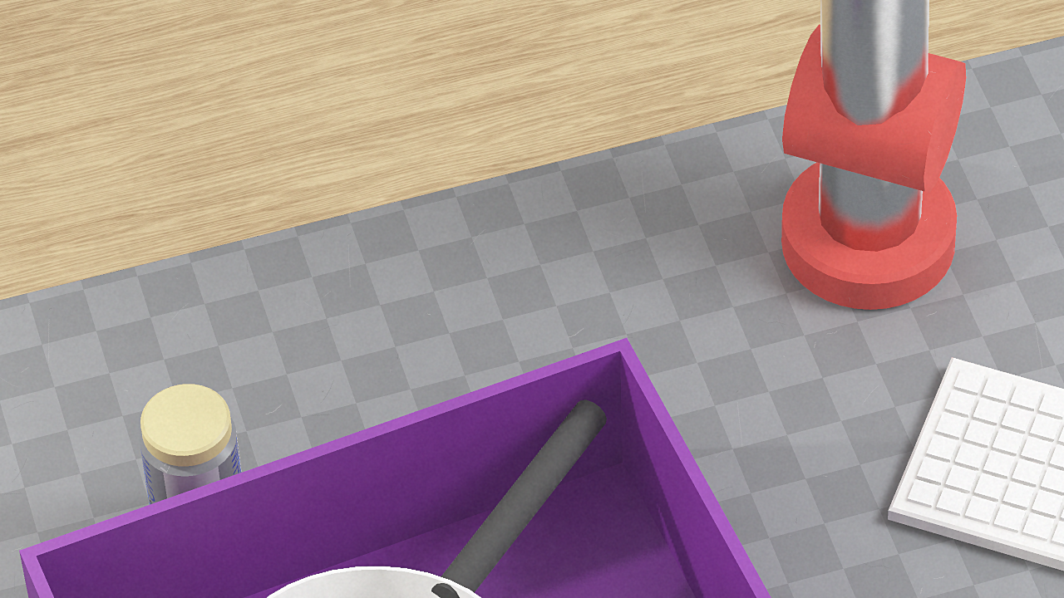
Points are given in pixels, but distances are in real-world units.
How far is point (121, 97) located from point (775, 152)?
1.142 m

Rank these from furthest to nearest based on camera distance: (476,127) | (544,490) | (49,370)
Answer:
1. (476,127)
2. (49,370)
3. (544,490)

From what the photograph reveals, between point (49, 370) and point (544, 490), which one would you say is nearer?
point (544, 490)

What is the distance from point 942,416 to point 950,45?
4.020 ft

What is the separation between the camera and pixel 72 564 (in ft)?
9.194

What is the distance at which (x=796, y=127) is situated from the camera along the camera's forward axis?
293.5cm

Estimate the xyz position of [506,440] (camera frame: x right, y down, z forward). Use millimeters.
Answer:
(-16, 89, 2889)

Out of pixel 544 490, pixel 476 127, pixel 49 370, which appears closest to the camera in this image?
pixel 544 490

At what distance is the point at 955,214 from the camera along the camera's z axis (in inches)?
119.69

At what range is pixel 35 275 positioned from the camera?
13.131 ft

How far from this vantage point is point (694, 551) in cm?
285.5

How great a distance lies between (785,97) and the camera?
410.5 cm

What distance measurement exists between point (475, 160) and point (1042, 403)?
118.7cm

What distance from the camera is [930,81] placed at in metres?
2.914

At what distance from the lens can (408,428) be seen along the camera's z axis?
9.308 ft

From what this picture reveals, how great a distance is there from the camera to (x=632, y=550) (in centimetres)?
291.5

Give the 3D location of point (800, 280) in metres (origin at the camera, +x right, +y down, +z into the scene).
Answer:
(0.177, -0.012, 3.041)

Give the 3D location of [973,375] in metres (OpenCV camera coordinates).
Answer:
(0.285, 0.050, 2.976)

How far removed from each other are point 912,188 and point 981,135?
0.646 feet

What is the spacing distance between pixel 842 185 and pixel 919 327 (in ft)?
0.380

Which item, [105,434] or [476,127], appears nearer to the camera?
[105,434]

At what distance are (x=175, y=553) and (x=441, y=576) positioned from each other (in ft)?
0.562

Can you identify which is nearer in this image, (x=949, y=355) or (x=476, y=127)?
(x=949, y=355)
